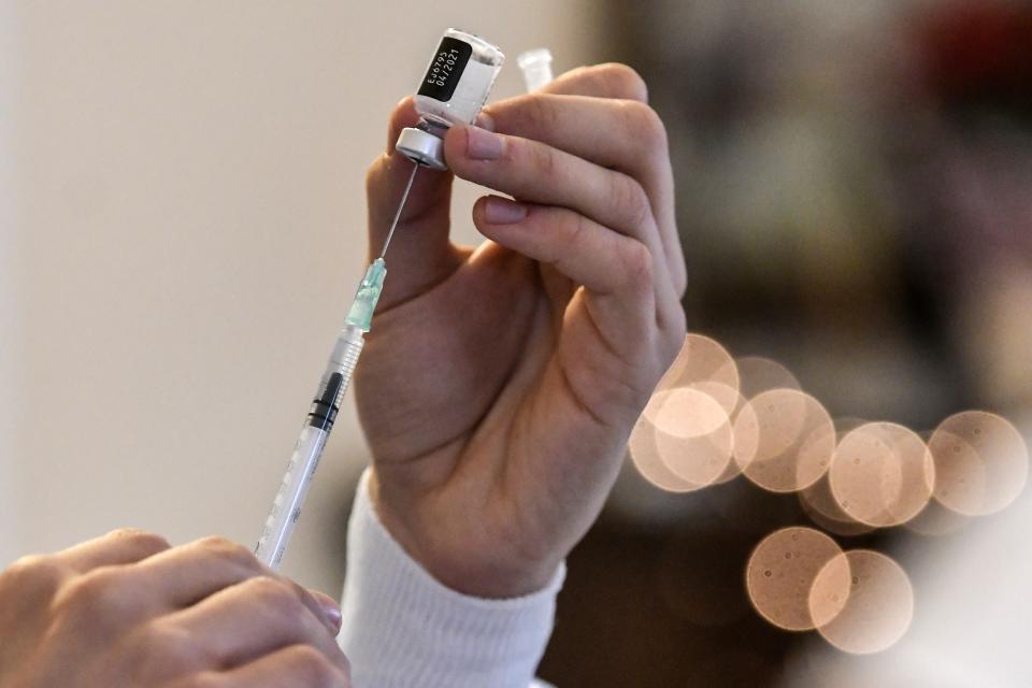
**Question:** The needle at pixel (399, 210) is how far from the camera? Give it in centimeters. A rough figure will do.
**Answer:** 44 centimeters

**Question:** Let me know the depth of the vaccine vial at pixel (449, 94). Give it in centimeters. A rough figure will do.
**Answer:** 40 centimeters

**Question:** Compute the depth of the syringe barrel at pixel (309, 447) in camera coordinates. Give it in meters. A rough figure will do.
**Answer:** 0.41 meters

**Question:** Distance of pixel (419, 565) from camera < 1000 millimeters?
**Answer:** Yes

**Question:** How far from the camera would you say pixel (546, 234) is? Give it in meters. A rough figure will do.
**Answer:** 0.41 meters

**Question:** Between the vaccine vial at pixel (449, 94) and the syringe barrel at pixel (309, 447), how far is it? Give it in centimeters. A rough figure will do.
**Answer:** 9 centimeters

